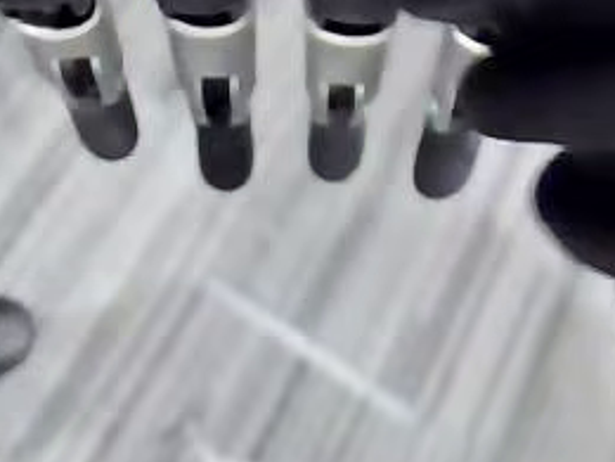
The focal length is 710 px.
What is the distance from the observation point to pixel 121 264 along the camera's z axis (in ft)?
1.967

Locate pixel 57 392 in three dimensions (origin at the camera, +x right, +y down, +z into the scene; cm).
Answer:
(-20.2, 13.0, 55.4)

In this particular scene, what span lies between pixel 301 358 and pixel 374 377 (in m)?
0.075

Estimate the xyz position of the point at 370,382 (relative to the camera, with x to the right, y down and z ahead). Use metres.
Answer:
(0.057, 0.143, 0.656)

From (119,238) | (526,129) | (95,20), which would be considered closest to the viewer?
(526,129)

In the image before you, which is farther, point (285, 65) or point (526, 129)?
point (285, 65)

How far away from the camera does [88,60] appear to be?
6.71 inches

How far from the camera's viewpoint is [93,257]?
59.3cm

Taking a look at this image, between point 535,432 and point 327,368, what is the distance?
23.6 centimetres

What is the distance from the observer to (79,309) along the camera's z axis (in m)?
0.577

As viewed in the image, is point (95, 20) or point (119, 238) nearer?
point (95, 20)

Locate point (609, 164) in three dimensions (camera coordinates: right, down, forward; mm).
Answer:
(48, -10, 119)

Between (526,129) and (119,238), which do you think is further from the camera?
(119,238)

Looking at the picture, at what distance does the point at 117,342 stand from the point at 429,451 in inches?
12.19

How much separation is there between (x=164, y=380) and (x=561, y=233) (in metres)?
0.506

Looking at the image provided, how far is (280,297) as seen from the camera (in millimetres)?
645

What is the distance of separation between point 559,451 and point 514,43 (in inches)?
27.10

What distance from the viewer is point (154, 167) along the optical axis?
633 mm

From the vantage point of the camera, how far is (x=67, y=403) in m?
0.554

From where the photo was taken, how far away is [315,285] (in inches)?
26.03

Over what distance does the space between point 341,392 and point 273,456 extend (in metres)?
0.087

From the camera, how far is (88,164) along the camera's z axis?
611mm

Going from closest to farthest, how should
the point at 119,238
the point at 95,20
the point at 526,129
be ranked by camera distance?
the point at 526,129 → the point at 95,20 → the point at 119,238
